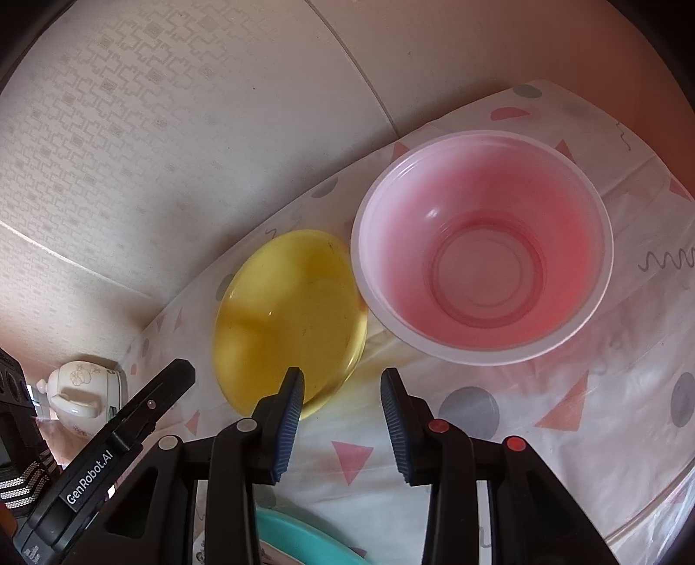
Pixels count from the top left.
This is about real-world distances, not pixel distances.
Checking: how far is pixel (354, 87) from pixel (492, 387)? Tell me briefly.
Roughly 27.0 centimetres in a straight line.

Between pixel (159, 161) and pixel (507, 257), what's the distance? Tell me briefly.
Best guess: 29.9 centimetres.

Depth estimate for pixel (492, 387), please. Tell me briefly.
The camera is 11.2 centimetres from pixel (492, 387).

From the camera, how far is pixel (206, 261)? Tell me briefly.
31.2 centimetres from the camera.

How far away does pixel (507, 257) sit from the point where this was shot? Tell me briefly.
About 12.8 centimetres.

